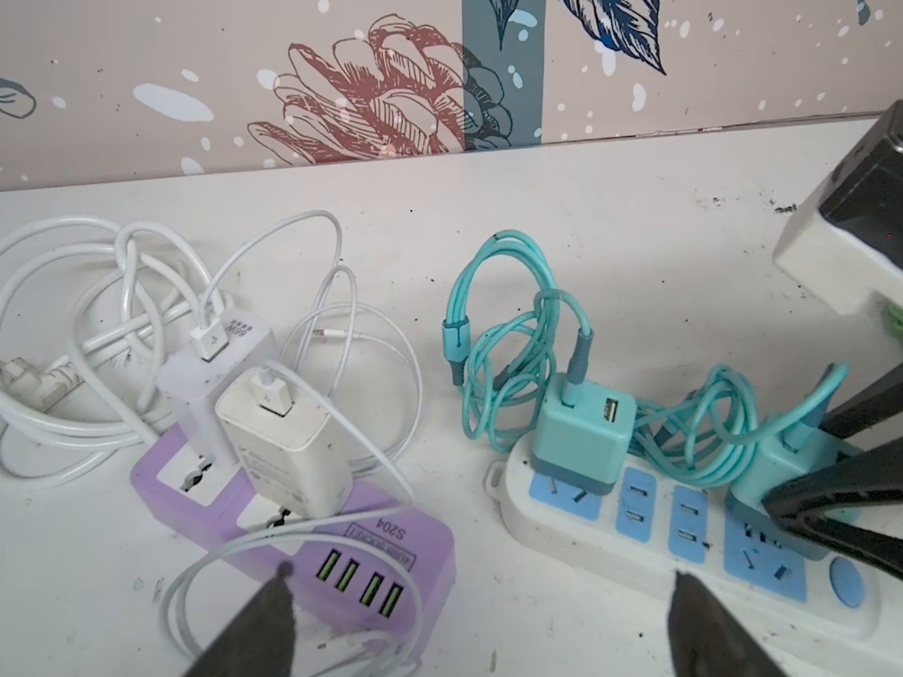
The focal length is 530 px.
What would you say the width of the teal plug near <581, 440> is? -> roughly 1.5 inches
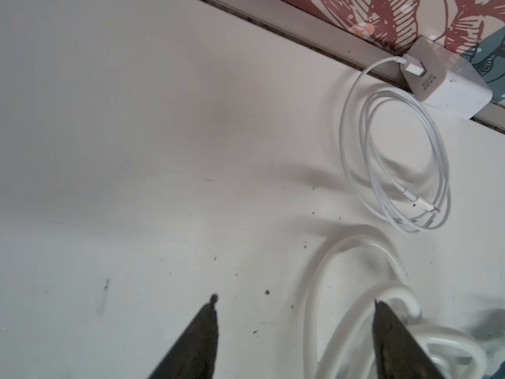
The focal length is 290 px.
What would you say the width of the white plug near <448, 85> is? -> roughly 2.7 inches
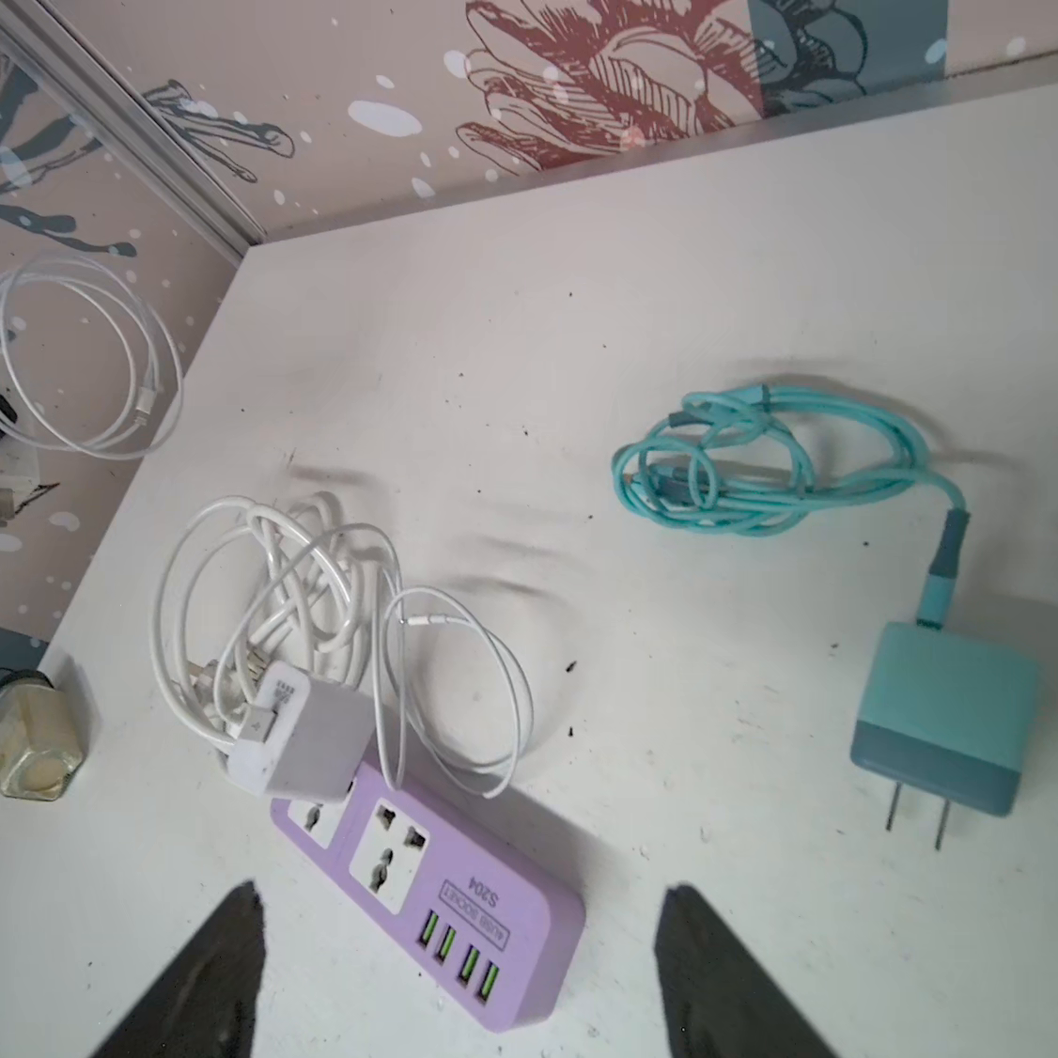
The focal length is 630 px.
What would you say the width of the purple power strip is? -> roughly 2.2 inches
